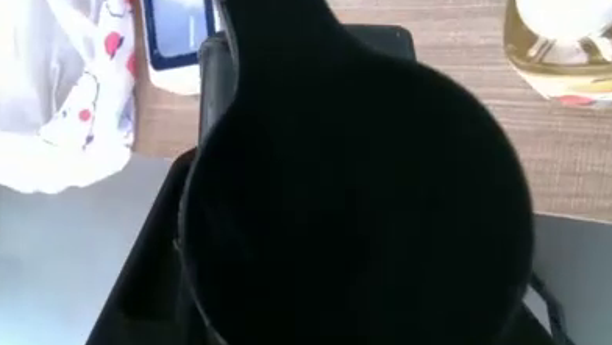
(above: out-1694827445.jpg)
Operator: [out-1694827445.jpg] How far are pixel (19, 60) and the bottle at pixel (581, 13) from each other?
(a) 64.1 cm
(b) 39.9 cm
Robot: (a) 64.1 cm
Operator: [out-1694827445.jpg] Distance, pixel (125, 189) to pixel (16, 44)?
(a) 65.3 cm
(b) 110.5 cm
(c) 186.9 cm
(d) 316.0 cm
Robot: (b) 110.5 cm
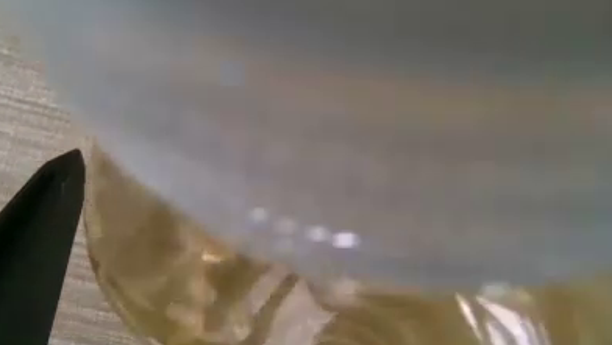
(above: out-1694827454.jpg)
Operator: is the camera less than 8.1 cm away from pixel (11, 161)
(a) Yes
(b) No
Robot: (b) No
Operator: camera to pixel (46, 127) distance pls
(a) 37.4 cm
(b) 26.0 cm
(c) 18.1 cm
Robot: (c) 18.1 cm
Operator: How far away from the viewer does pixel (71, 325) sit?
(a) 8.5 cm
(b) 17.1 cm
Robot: (b) 17.1 cm
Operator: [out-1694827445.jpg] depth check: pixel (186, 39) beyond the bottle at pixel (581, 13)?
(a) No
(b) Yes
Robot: (b) Yes
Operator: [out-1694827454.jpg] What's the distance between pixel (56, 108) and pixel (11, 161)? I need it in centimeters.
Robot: 2.6 cm
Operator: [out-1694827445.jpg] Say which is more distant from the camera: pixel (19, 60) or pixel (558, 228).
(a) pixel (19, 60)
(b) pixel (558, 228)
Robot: (b) pixel (558, 228)
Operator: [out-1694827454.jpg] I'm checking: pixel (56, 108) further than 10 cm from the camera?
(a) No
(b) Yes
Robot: (b) Yes
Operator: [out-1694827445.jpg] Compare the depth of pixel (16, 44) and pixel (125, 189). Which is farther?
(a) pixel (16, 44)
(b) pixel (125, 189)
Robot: (b) pixel (125, 189)
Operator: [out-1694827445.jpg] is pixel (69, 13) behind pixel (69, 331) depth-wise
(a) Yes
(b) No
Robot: (b) No
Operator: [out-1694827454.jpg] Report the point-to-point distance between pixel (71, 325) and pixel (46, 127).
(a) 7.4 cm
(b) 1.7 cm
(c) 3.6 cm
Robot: (a) 7.4 cm
